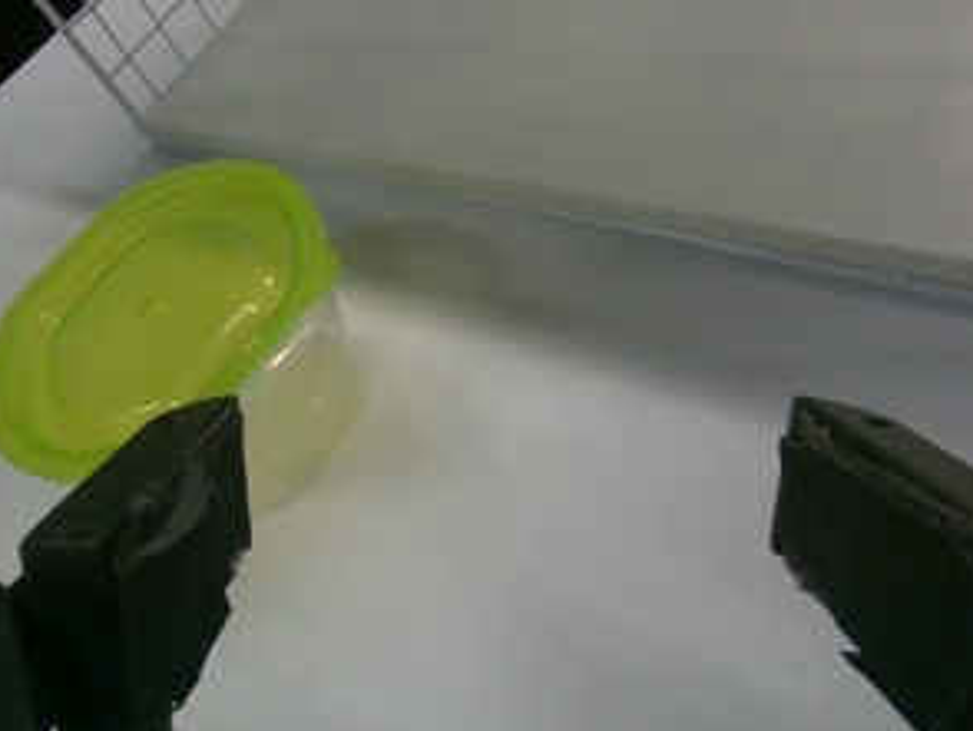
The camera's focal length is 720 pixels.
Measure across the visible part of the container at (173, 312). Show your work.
Physical size ≈ 10.1 cm
Edge pixels: (14, 300), (348, 348)
Apparent size = sqrt((348 - 14)^2 + (348 - 300)^2) = 337 px
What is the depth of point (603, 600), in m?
0.172
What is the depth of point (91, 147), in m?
0.387
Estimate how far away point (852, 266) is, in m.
0.186
